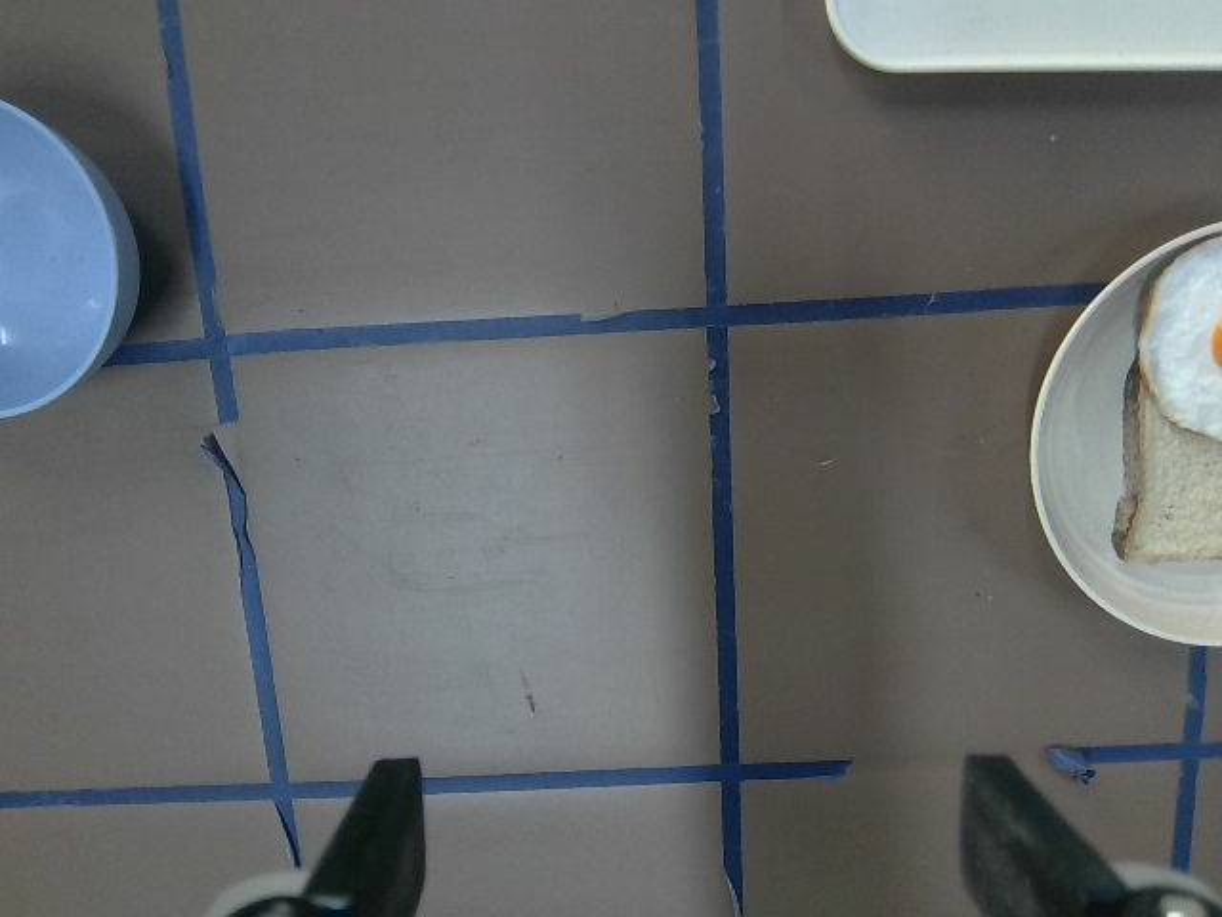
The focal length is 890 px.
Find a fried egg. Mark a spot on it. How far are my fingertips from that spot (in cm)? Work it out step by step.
Where the fingertips would meet: at (684, 779), depth ≈ 16.0 cm
Fried egg: at (1180, 329), depth ≈ 39.1 cm
Forward = object depth − fingertip depth = 39.1 − 16.0 = 23.1 cm
Right of the fingertips ≈ 23.7 cm
Down from the fingertips ≈ -11.6 cm
Total distance = √(forward² + right² + down²) = √(23.1² + 23.7² + (-11.6)²) = 35.1 cm
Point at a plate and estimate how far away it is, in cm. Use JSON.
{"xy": [1169, 600], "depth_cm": 43.4}
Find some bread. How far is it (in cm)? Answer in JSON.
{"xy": [1169, 514], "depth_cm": 41.6}
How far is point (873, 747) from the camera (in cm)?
46.4
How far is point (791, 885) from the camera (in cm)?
48.2
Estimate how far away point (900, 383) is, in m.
0.425
